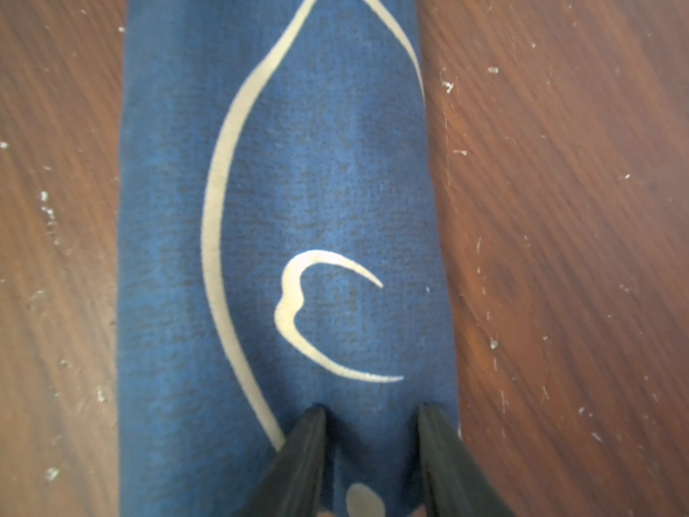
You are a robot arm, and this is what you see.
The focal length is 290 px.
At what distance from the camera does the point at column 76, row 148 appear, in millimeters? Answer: 121 millimeters
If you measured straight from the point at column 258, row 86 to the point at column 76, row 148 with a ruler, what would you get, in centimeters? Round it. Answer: 8 centimeters
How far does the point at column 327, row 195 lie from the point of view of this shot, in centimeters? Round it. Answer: 9 centimeters
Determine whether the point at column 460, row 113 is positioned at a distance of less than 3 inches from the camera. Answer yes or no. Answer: no
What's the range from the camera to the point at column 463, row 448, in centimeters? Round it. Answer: 7 centimeters
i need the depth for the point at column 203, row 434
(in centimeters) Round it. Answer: 8 centimeters
